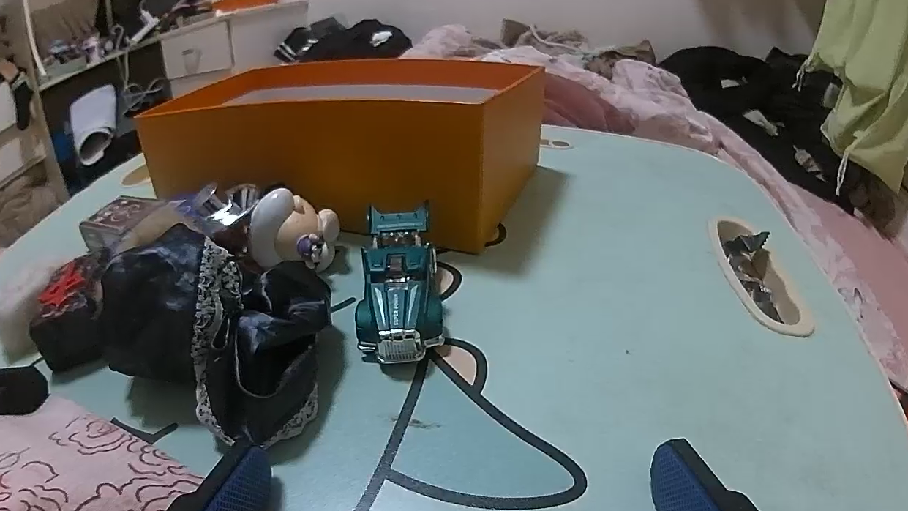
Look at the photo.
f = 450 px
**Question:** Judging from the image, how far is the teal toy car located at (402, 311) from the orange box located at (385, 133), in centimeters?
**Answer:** 8.4 cm

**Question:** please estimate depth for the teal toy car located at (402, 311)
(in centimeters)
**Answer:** 13.8 cm

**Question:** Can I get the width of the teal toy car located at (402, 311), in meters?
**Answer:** 0.023 m

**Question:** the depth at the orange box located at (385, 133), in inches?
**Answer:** 6.9 in

